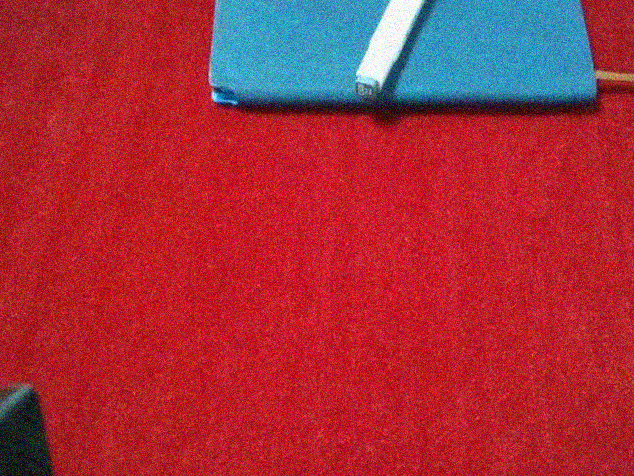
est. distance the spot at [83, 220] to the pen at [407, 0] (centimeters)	21.1
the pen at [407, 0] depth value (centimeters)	44.4
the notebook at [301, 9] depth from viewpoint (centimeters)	46.1
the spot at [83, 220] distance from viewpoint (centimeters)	41.1
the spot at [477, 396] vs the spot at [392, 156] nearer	spot at [477, 396]
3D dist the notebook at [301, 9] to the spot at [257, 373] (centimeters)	21.5
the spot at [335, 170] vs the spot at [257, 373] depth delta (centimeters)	5.7
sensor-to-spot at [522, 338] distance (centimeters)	37.5
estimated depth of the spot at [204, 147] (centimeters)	43.4
